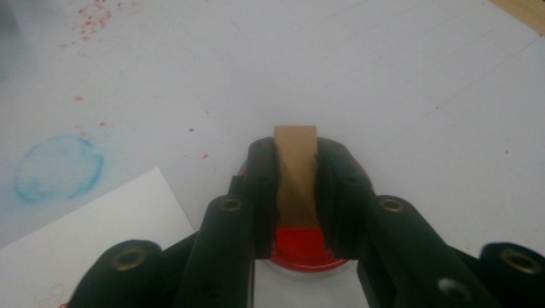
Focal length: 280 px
Query: Could you tell me how far apart the point at <129, 75> and the point at <68, 173> really are? (in millimeters)
Result: 80mm.
Query: How far does the point at <239, 96> sit from the point at <453, 186>? (in millimeters)
Result: 153mm.
Query: Tell me the distance from the viewpoint to the point at <129, 75>. (in millimeters)
Result: 201mm.
Query: How far is the point at <530, 69> from where the picture was taken? (in millimeters)
Result: 232mm.
Query: What depth would a depth sensor at the camera report for the point at <453, 162>? (in millimeters)
Result: 185mm.
